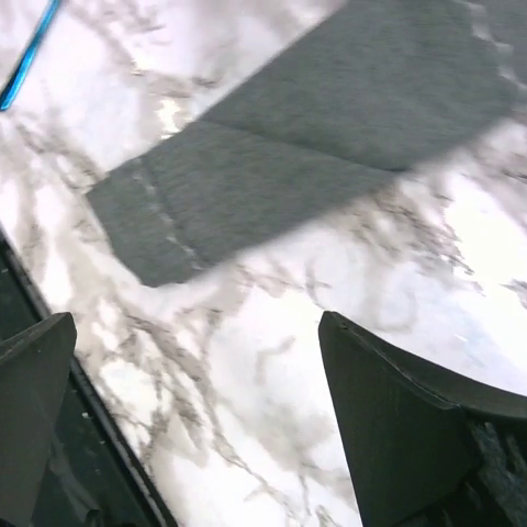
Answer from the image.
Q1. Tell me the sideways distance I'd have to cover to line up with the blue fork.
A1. About 14.7 centimeters left.

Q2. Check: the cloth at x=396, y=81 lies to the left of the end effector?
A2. No.

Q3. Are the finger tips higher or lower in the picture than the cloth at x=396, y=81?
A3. The finger tips are lower in the picture.

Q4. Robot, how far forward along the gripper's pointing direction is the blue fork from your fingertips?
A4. Close to 23.2 centimeters.

